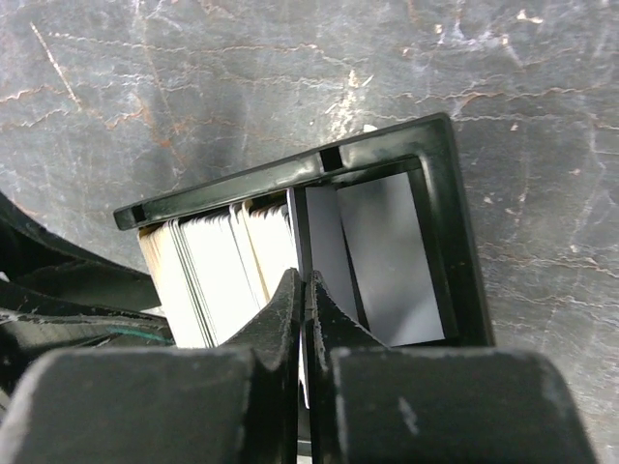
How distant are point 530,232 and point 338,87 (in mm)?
113

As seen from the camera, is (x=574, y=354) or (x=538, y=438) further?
(x=574, y=354)

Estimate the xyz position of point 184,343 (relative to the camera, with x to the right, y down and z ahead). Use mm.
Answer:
(-67, 59, 203)

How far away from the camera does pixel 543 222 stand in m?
0.166

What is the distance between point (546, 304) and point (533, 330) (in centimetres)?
1.5

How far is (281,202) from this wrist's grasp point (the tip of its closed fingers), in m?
0.033

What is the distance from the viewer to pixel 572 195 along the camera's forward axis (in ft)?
0.521

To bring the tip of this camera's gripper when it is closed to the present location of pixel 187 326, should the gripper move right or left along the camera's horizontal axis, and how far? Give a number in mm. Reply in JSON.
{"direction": "left", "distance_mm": 61}

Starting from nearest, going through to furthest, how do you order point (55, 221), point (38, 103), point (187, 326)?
1. point (187, 326)
2. point (38, 103)
3. point (55, 221)

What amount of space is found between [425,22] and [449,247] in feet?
0.364

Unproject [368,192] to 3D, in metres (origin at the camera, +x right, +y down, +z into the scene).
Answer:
(0.030, -0.020, 0.184)

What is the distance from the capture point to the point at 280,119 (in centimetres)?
20.4

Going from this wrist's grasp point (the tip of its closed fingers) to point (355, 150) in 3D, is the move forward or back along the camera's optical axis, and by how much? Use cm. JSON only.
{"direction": "back", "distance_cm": 3.7}

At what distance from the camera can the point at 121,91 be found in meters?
0.246

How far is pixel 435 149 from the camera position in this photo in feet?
0.339

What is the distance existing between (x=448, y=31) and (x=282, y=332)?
14.7 cm

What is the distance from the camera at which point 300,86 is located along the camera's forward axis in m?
0.194

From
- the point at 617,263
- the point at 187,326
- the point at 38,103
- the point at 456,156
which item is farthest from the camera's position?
the point at 38,103

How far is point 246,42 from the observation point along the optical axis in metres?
0.200

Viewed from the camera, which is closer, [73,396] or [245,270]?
[73,396]

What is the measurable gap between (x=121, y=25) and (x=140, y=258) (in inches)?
6.15

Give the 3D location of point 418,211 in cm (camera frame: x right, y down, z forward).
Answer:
(5.3, -1.1, 18.0)

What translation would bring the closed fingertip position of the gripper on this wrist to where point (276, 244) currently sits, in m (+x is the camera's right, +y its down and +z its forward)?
(-0.011, -0.013, 0.009)

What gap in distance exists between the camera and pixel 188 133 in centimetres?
23.3

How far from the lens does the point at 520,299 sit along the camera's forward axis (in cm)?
17.9

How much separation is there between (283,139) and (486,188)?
0.105 m

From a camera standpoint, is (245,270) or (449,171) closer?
(449,171)
